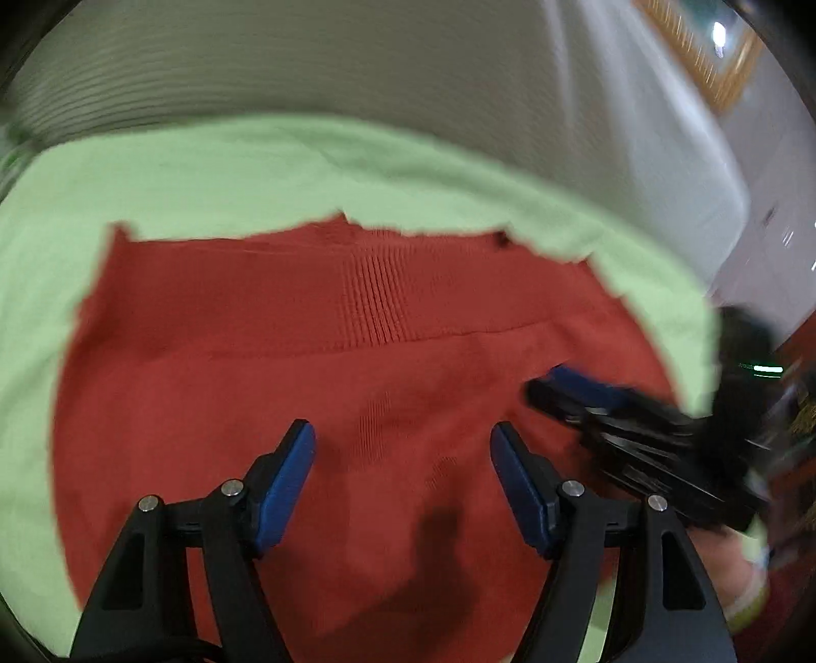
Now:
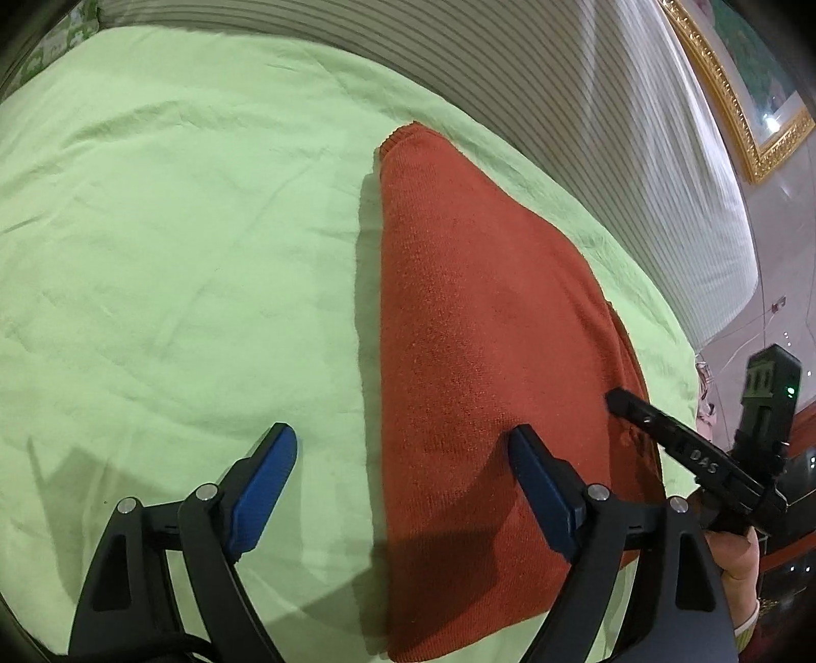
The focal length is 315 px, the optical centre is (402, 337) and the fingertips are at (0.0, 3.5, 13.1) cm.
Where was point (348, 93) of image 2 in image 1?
[339, 168]
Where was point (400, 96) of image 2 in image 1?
[392, 155]
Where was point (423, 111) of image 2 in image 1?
[419, 165]
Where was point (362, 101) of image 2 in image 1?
[356, 173]
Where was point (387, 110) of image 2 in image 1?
[384, 176]
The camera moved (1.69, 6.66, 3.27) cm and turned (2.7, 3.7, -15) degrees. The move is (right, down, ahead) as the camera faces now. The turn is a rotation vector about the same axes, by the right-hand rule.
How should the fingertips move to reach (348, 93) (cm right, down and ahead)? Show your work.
Match in image 1: (339, 168)
Lens distortion: too large to triangulate
Estimated depth ~ 20.6 cm
Right of the camera ~ -4.7 cm
Down from the camera ~ -20.9 cm
From the fingertips = (right, down, depth) - fingertips = (-4.7, -20.9, 20.6) - (0.0, 3.5, 13.1) = (-4.7, -24.4, 7.5) cm
Would the fingertips close on that exact spot? no
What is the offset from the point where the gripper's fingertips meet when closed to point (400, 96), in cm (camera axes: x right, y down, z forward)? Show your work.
Match in image 1: (392, 155)
Lens distortion: too large to triangulate
Estimated depth ~ 22.0 cm
Right of the camera ~ -0.2 cm
Down from the camera ~ -21.6 cm
From the fingertips = (right, down, depth) - fingertips = (-0.2, -21.6, 22.0) - (0.0, 3.5, 13.1) = (-0.2, -25.1, 8.9) cm
Would the fingertips close on that exact spot? no
